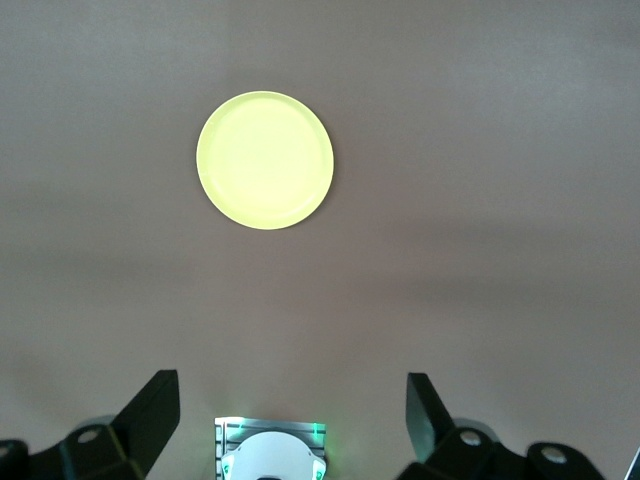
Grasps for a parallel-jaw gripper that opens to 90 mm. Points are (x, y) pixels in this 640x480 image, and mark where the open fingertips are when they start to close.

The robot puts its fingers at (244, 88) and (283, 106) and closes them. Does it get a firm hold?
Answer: No

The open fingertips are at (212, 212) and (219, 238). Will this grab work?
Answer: No

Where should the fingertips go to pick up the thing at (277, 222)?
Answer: [[255, 203], [259, 236]]

